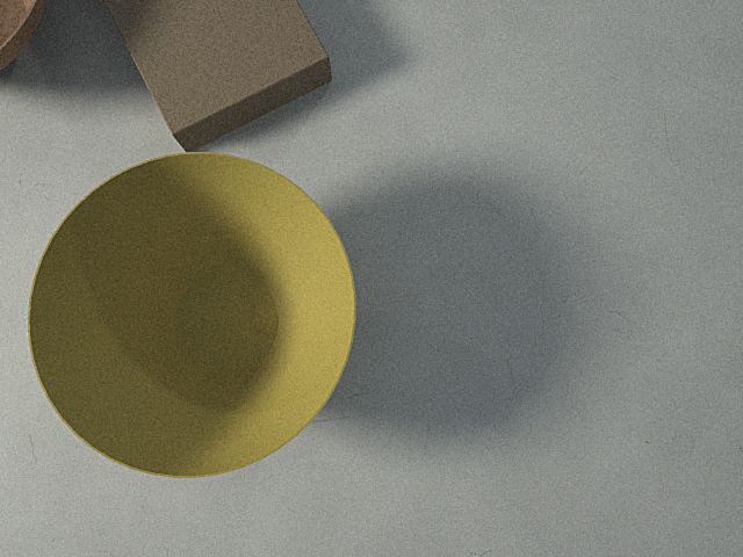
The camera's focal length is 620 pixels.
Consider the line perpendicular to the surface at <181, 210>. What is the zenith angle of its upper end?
56 deg
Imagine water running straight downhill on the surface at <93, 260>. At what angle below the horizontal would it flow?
59 deg
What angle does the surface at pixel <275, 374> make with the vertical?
38 deg
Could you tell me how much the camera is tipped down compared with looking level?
81 deg
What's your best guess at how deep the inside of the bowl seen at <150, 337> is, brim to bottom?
8.2 cm
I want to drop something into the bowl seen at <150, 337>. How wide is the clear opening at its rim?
17.4 cm
